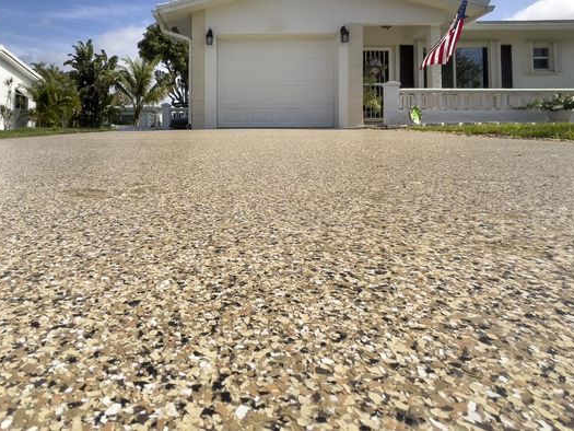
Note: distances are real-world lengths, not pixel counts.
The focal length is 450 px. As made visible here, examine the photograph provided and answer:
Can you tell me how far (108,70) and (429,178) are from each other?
21.4 meters

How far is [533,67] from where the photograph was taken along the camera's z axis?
12905 mm

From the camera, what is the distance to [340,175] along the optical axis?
2.67 meters

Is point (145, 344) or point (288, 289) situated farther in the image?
point (288, 289)

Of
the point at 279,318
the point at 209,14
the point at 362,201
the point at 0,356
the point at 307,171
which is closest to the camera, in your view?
the point at 0,356

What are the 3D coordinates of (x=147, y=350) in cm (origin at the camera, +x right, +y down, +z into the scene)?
(-21, 21, 68)

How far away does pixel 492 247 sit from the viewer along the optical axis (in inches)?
47.9

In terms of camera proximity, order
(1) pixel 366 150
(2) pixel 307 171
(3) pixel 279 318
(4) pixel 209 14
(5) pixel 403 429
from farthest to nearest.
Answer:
(4) pixel 209 14 > (1) pixel 366 150 > (2) pixel 307 171 > (3) pixel 279 318 > (5) pixel 403 429

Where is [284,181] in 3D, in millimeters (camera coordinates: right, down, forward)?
(-13, -190, 2459)

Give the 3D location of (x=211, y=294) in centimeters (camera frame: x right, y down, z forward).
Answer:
(-15, 16, 89)

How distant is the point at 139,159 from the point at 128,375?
3327 millimetres

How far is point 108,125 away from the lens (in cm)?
2037

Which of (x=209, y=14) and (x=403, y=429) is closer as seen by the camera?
(x=403, y=429)

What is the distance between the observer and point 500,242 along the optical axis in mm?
1273

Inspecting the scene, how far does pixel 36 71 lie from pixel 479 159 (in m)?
23.7

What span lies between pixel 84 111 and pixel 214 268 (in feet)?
70.8

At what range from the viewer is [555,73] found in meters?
12.9

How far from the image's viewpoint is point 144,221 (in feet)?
5.01

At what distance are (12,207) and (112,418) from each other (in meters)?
1.54

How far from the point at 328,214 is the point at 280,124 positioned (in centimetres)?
918

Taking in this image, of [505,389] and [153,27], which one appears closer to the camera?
[505,389]

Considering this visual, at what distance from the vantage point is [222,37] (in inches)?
409

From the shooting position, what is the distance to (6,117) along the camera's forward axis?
18700 mm
